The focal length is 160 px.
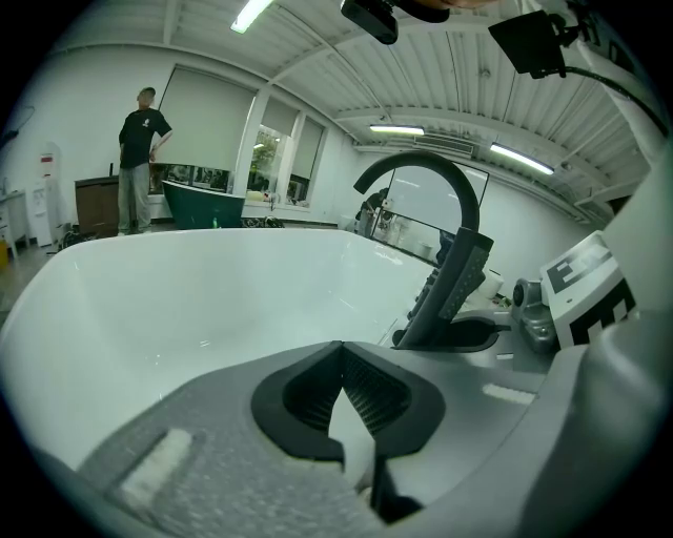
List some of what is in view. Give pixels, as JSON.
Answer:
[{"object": "person", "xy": [138, 159]}]

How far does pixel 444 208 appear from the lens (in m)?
1.633

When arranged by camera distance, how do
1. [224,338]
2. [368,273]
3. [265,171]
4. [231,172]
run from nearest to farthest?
[224,338], [368,273], [231,172], [265,171]

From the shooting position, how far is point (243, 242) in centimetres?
57.6

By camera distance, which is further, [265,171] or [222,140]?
[265,171]

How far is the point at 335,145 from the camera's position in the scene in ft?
11.183

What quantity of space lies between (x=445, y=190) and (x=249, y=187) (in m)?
3.239

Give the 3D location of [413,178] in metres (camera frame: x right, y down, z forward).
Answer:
(0.937, -1.131, 1.744)

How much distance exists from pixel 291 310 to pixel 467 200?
86.3 centimetres

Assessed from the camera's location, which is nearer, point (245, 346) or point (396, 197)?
point (245, 346)

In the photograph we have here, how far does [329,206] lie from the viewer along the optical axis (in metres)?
4.214

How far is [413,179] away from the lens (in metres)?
1.749

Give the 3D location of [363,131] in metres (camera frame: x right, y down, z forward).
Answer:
(0.611, -3.474, 3.310)

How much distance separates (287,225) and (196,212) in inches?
73.63

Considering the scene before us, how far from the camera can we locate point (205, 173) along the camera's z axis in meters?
1.952

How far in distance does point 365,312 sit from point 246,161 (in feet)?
9.948

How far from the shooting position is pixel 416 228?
11.742 feet

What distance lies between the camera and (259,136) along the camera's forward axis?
7.403 feet
